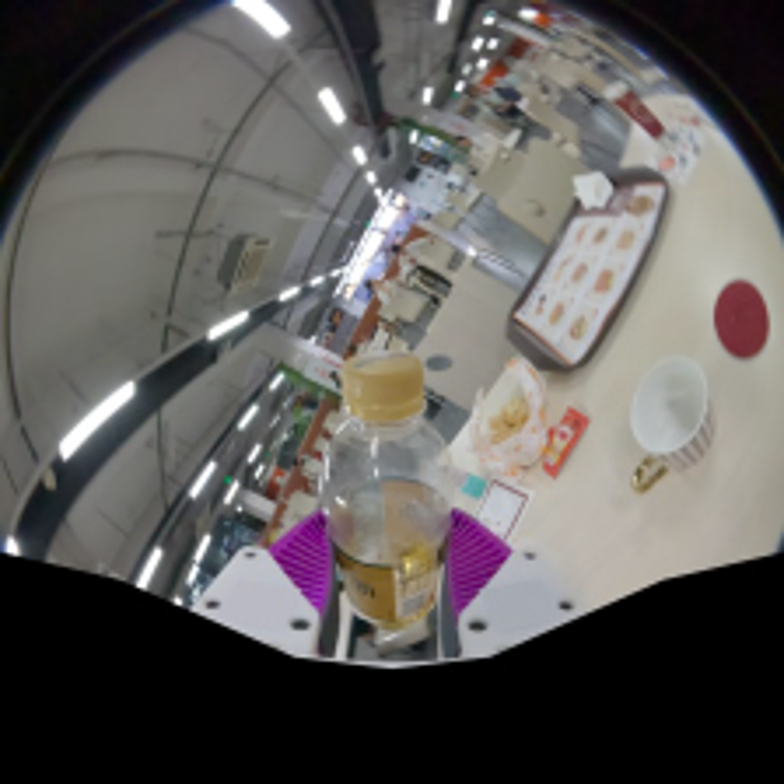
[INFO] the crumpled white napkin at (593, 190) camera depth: 38.9 cm
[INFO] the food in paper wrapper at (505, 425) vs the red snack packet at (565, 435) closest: the red snack packet
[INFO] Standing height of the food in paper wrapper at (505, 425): 5.8 cm
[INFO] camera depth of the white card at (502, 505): 37.9 cm
